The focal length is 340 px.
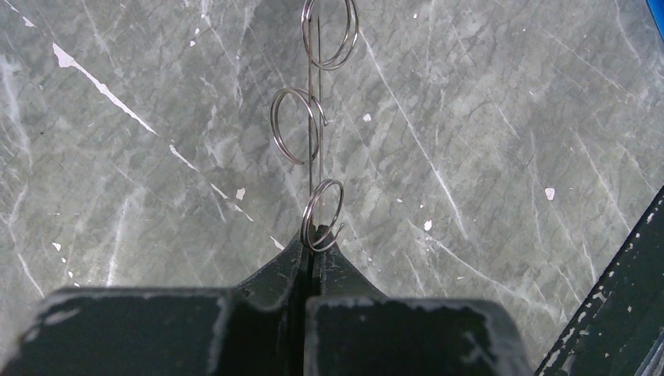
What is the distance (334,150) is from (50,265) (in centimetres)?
21.3

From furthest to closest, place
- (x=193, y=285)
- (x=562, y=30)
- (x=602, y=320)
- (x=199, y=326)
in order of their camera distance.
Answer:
(x=562, y=30) → (x=602, y=320) → (x=193, y=285) → (x=199, y=326)

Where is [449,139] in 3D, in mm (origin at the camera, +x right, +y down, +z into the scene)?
(94, -40, 268)

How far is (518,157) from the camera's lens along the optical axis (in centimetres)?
27.2

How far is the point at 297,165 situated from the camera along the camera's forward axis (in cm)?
25.4

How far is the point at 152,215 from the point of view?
0.239m

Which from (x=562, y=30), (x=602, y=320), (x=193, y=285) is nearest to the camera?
(x=193, y=285)

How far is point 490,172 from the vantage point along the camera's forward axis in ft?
0.880

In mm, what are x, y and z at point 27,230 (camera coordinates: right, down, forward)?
(-208, 28, 230)

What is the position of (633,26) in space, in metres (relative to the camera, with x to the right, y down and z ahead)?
(0.269, -0.146, 0.298)

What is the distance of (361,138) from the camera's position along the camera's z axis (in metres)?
0.261

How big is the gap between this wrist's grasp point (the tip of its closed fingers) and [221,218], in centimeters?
11.9

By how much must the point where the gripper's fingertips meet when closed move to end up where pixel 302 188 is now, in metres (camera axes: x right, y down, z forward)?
(-0.015, -0.019, 0.103)

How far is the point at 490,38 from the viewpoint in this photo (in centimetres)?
28.3

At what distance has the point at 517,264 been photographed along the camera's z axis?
0.262 meters

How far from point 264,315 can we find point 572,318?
309mm

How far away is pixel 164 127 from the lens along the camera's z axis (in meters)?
0.247

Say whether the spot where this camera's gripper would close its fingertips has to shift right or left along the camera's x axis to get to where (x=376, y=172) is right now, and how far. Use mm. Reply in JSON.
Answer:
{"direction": "right", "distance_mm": 41}

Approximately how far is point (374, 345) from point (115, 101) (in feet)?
0.921

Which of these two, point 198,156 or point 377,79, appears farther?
point 377,79

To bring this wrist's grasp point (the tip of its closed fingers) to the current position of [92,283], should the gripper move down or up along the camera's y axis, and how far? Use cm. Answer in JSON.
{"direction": "down", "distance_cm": 4.7}

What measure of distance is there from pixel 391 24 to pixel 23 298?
0.334m

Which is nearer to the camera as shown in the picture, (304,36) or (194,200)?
(194,200)

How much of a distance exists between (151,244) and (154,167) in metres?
0.055

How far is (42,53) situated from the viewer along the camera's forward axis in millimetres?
244

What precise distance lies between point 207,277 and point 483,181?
0.221m
